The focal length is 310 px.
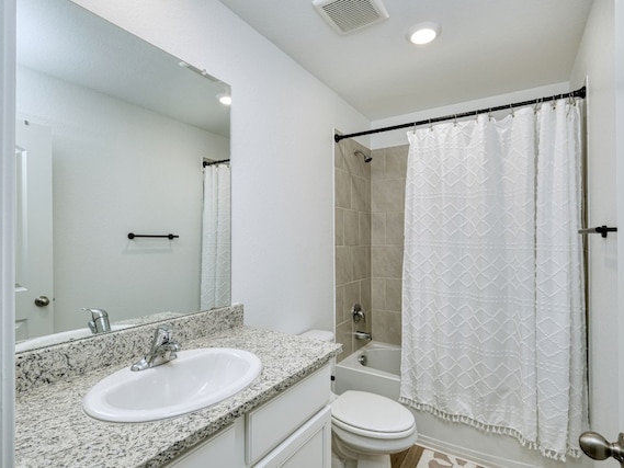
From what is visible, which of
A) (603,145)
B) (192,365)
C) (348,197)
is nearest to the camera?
(192,365)

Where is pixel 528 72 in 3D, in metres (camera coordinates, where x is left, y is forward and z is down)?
(-1.40, 1.95, -1.04)

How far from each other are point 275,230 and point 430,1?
1.30 meters

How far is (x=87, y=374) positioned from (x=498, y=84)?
2.73 metres

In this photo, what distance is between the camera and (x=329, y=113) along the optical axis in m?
2.21

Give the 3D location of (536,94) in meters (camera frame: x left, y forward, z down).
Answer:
(-1.60, 2.14, -0.99)

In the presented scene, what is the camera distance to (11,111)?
296 millimetres

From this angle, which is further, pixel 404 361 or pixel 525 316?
pixel 404 361

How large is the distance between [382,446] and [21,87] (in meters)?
1.88

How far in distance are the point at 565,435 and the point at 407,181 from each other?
1.60 metres

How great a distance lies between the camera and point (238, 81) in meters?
1.47

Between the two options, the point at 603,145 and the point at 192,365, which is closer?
the point at 192,365

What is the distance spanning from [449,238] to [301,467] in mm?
1446

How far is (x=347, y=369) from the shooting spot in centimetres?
220

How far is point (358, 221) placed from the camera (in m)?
2.58

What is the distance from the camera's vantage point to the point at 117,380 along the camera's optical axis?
0.88 metres

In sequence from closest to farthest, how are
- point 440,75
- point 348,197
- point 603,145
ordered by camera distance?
point 603,145 < point 440,75 < point 348,197

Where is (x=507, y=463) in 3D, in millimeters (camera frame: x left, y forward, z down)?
(-1115, 1726, 1308)

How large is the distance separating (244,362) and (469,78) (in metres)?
2.19

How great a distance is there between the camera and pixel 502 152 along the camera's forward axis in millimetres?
1770

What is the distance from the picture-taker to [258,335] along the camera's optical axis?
4.27 feet

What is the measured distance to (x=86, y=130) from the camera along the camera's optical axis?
1.02 meters
